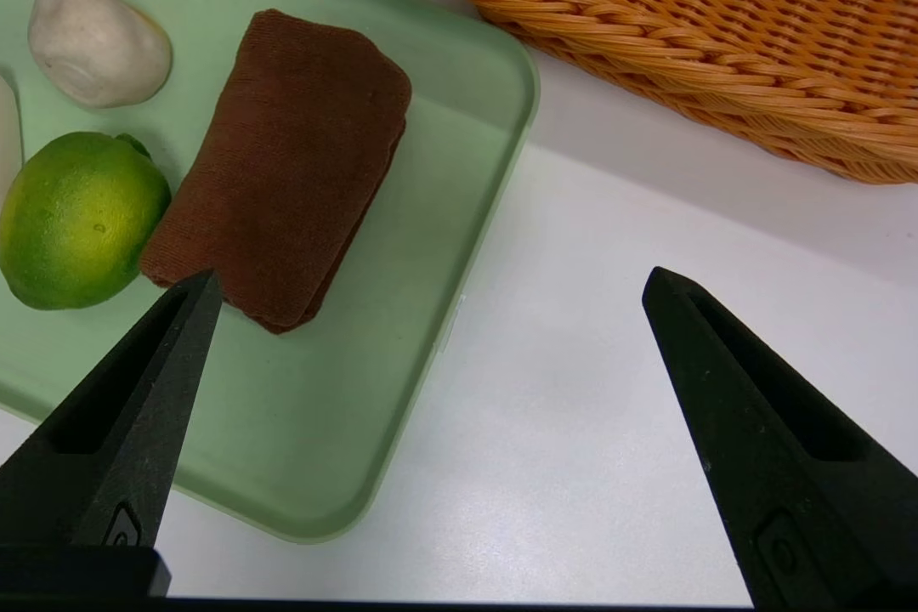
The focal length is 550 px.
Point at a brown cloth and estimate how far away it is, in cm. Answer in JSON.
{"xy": [263, 218], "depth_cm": 22.5}
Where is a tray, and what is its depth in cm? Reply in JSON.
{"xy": [308, 392], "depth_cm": 27.5}
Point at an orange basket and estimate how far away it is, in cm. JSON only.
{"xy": [788, 70], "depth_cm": 18.9}
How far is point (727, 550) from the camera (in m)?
0.263
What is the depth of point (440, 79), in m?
0.284
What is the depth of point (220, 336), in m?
0.279
